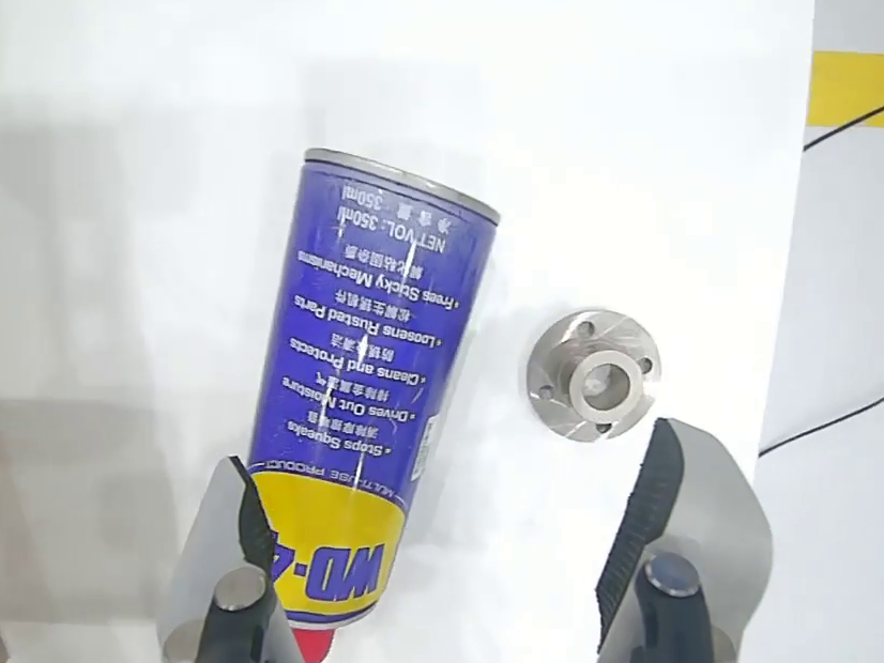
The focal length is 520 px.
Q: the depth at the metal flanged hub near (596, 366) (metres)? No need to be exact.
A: ~0.21 metres
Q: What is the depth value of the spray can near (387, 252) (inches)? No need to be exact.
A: ~6 inches
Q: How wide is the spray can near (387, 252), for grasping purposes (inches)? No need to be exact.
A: ~2 inches
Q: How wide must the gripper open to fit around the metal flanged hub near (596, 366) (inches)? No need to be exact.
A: ~2 inches
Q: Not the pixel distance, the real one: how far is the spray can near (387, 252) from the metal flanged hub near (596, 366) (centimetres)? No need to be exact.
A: ~10 centimetres
